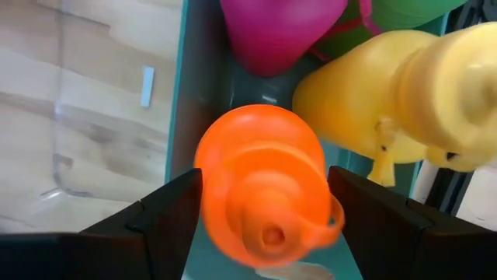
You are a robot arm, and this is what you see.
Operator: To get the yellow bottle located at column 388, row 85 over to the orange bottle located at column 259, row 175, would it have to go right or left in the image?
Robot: left
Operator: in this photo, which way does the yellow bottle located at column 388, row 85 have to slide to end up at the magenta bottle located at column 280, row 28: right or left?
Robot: left
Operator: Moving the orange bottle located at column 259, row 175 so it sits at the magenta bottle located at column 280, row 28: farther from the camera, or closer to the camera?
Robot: farther
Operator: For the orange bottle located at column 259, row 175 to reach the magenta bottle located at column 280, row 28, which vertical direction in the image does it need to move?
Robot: up
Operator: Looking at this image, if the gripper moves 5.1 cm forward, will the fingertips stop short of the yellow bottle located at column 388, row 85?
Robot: no
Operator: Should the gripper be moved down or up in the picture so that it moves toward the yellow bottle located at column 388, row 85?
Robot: up
